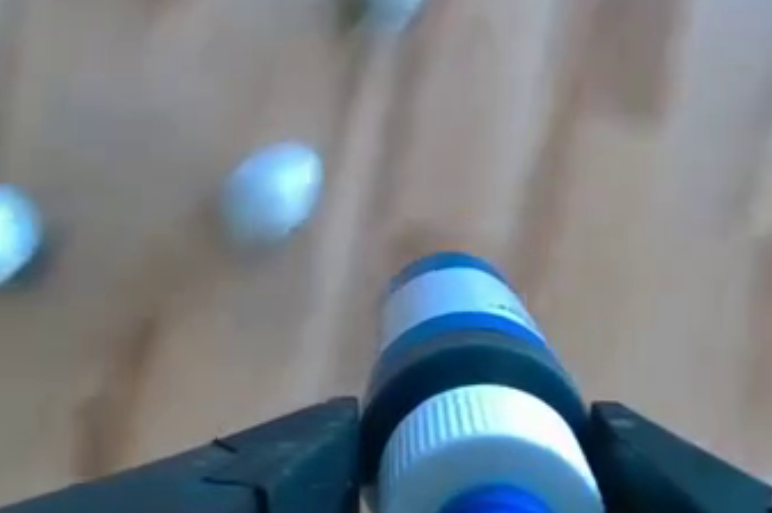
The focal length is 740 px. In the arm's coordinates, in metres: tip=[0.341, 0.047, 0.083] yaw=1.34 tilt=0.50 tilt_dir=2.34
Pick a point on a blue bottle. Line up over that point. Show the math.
Blue bottle: at (457, 383)
Spot straight below the gripper: (485, 430)
Gap right in the picture ≈ -0.009 m
Gap up in the picture ≈ 0.007 m
Picture right, in the arm's axes = (cos(yaw), sin(yaw)) = (cos(1.34), sin(1.34)) = (0.229, 0.973)
Picture up, in the arm's axes = (-sin(yaw), cos(yaw)) = (-0.973, 0.229)
Move = gap right · picture right + gap up · picture up = -0.009 · (0.229, 0.973) + 0.007 · (-0.973, 0.229) = (-0.009, -0.007) m
New position = tip + move = (0.341, 0.047) + (-0.009, -0.007) = (0.332, 0.040) m
Length of the move = √((-0.009)² + (-0.007)²) = 0.011 m
Lined up before moving (within 0.02 m)? 0.011 < 0.02, so yes
